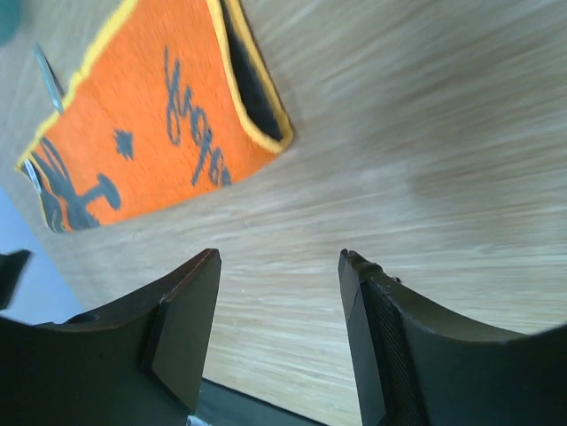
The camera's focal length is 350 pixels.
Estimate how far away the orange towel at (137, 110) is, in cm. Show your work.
Actual size: about 13.2 cm
Edge pixels: (103, 28), (177, 202)
Size in pixels = sqrt((177 - 103)^2 + (202 - 28)^2) = 189 px
Depth = focal length * actual size / size in pixels = 350 * 13.2 / 189 = 24.4 cm
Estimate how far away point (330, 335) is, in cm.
24.8
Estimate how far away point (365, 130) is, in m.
0.158
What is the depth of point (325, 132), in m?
0.172
